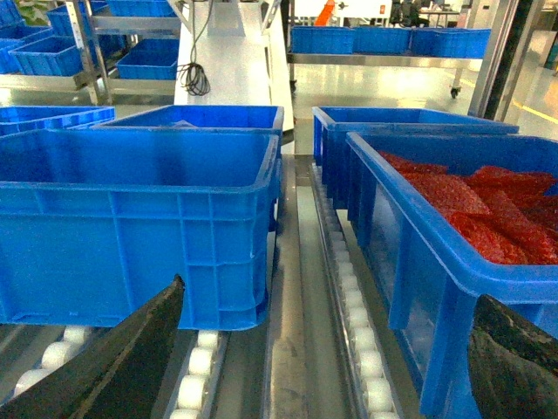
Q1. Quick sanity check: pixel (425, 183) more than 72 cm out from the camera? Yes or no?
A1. No

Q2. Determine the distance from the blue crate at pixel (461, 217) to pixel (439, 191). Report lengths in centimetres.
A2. Roughly 9.1 cm

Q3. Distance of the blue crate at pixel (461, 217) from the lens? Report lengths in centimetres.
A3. Roughly 42.8 cm

